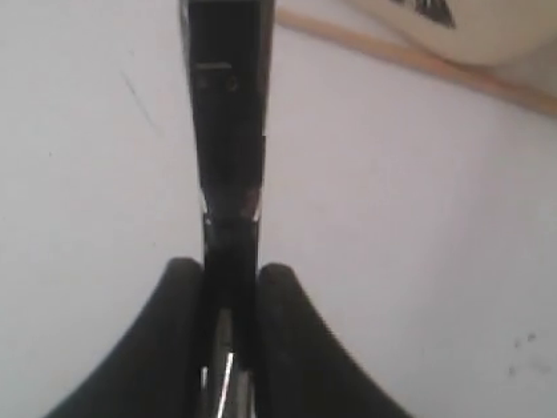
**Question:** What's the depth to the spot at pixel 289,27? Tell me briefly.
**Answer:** Its depth is about 350 mm.

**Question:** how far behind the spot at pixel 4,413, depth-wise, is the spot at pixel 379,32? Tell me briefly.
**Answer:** by 55 mm

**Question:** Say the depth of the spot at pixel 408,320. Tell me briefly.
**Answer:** Close to 317 mm.

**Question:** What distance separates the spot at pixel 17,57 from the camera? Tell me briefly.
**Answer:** Around 332 mm.

